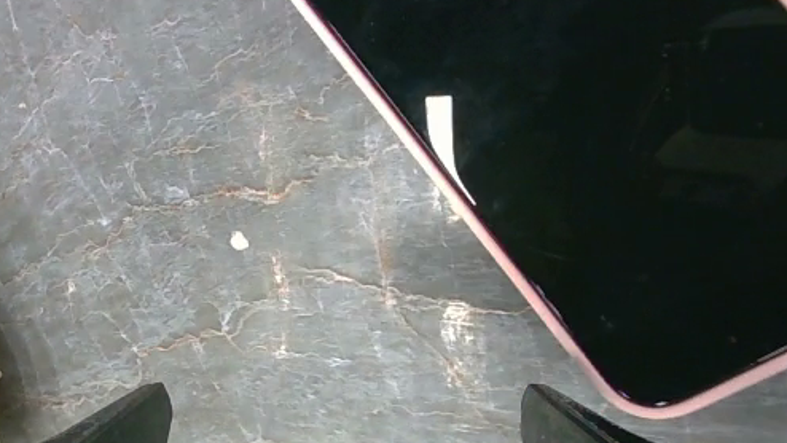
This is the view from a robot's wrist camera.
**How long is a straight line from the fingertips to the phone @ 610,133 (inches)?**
3.3 in

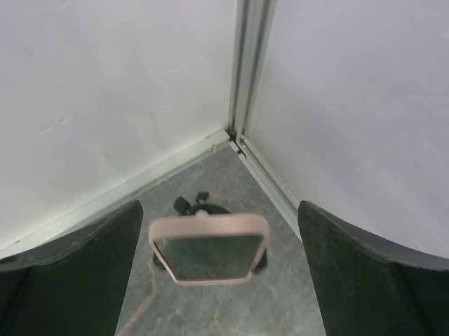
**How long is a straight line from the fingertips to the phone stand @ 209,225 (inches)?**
0.9 in

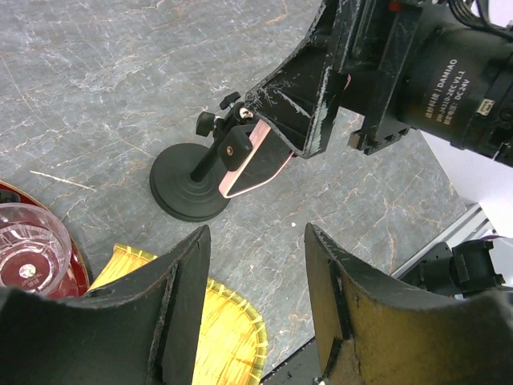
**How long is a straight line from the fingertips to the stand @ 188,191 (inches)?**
10.8 in

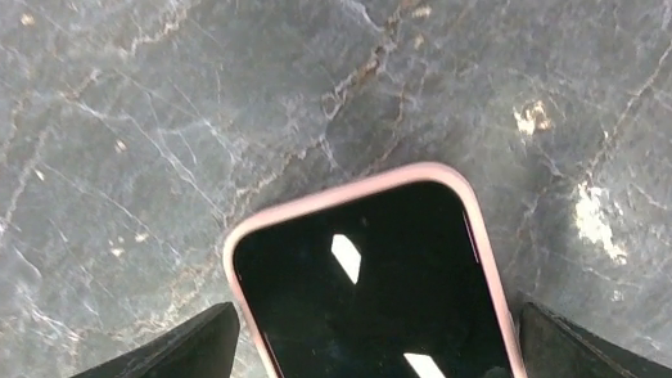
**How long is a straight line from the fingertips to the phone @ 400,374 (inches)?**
0.8 in

